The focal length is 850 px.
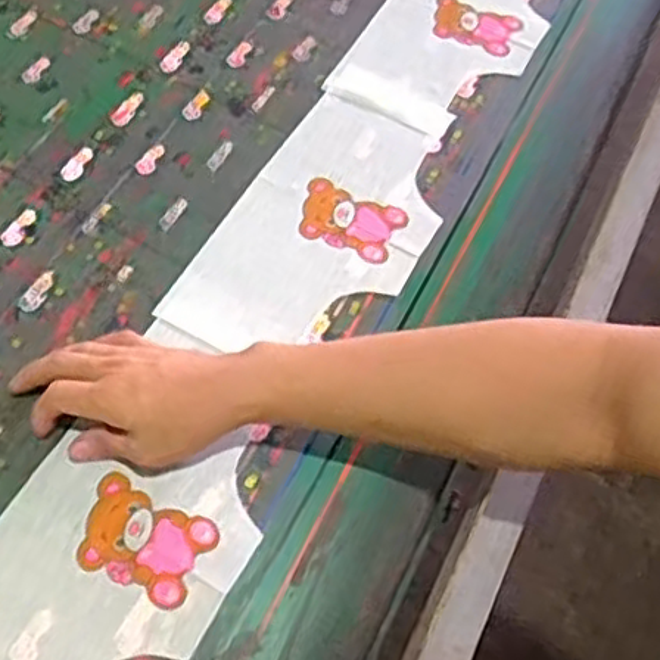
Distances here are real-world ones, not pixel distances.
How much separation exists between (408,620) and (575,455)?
0.17m

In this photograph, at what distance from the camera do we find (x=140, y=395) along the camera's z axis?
0.56m

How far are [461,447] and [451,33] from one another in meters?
0.47

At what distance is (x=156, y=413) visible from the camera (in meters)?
0.56

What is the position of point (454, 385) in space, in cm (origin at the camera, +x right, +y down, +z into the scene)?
(7.0, 2.9, 50.2)

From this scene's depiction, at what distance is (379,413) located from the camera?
52.1cm

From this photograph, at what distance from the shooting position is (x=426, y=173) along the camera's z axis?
2.397 ft

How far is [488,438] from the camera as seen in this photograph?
0.50 metres

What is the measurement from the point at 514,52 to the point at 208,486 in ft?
1.62

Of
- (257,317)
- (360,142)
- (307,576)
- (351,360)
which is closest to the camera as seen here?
(351,360)

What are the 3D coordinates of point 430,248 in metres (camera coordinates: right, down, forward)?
(0.081, -0.069, 0.699)

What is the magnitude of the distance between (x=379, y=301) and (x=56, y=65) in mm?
373

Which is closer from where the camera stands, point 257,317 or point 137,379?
point 137,379

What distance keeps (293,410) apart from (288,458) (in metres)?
0.08

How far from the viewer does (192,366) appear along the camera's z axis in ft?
1.86

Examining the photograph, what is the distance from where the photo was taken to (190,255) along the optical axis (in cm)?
67.9

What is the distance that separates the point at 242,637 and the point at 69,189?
37.3 cm

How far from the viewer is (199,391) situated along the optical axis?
553 mm

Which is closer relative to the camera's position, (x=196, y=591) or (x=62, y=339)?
(x=196, y=591)

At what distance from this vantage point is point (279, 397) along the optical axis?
1.761 ft

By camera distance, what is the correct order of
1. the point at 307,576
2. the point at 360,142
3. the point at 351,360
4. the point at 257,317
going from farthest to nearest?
the point at 360,142
the point at 257,317
the point at 307,576
the point at 351,360

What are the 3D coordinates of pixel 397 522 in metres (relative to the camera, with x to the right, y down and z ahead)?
(0.043, 0.124, 0.596)
